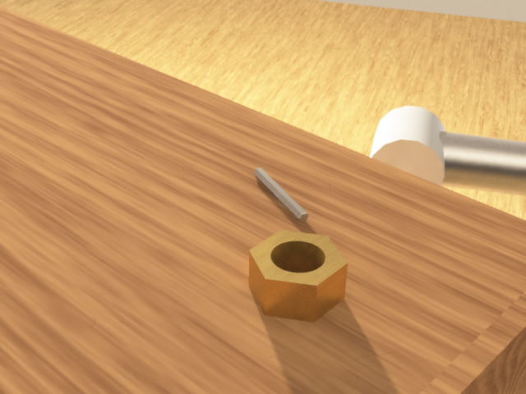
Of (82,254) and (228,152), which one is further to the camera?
(228,152)

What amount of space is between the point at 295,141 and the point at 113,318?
16.0 cm

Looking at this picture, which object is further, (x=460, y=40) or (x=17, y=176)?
(x=460, y=40)

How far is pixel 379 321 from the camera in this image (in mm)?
279

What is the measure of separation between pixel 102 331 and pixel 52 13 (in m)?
4.705

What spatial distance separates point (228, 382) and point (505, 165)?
61.1 centimetres

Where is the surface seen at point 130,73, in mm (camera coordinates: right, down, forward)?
(-83, -77, 478)

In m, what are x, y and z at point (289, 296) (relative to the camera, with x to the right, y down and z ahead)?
(0.010, 0.036, 0.274)

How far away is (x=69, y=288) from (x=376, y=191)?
14.8 centimetres

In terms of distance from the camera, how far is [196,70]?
3920 millimetres

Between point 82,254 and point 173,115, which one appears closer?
point 82,254

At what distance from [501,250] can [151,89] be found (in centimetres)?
23.2

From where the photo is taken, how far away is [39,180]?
362 mm

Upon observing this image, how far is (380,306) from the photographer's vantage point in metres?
0.287

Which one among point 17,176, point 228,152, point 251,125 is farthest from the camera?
point 251,125

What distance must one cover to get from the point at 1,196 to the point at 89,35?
417.8cm

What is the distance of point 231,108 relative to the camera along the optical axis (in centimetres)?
43.5

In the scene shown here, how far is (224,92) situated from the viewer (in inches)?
145.02

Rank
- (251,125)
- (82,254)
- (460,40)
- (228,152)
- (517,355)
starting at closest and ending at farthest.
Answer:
1. (517,355)
2. (82,254)
3. (228,152)
4. (251,125)
5. (460,40)

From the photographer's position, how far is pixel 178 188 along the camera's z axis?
358mm

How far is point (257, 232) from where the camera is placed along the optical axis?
1.075 feet

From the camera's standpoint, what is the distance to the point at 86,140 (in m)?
0.398

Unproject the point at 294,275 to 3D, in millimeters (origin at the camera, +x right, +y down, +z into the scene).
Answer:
(11, 28, 274)
